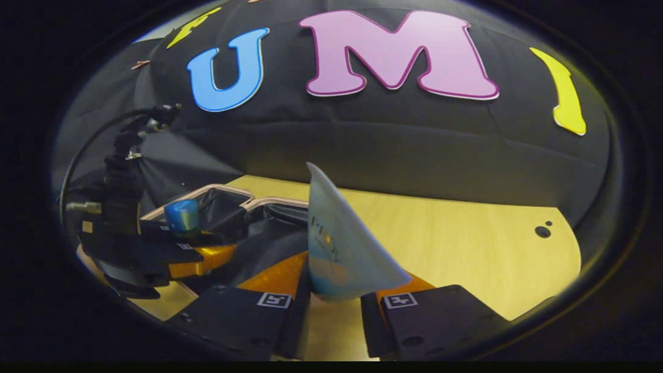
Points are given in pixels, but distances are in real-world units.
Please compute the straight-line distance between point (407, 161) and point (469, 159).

about 15.0 cm

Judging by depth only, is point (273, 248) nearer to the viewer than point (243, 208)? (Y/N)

Y

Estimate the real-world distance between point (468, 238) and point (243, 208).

about 47.8 cm

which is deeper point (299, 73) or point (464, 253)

point (299, 73)

